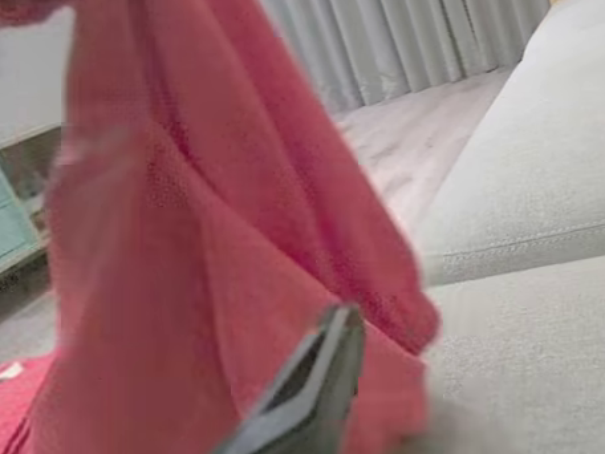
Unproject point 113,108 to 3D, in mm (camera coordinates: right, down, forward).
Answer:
(-57, -37, 233)

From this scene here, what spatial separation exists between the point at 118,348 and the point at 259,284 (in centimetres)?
5.3

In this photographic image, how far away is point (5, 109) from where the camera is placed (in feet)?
9.892

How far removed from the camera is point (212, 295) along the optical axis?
0.244m

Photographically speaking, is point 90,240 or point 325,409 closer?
point 325,409

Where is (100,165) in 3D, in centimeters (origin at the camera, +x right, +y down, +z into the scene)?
(-6.2, -1.9, 23.7)

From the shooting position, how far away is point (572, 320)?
0.328m

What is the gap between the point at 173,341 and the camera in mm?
251

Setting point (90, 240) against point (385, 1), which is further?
point (385, 1)

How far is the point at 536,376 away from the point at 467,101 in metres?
2.886

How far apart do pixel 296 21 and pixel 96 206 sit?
3.928 metres

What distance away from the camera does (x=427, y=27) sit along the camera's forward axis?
3.706 metres

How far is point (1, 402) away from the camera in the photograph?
0.414 m

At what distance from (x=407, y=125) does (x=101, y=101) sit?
9.336 feet

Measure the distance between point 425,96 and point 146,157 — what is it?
3.492 m

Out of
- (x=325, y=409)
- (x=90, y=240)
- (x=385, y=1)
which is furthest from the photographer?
(x=385, y=1)

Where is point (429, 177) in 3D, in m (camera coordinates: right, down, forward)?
(0.405, -0.164, 2.122)

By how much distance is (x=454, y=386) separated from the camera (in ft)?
1.034

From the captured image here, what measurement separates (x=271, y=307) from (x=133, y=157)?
6.5 centimetres

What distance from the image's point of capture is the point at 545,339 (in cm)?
32.2

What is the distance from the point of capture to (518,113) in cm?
88.7

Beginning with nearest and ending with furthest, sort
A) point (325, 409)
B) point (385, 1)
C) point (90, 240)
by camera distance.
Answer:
point (325, 409)
point (90, 240)
point (385, 1)
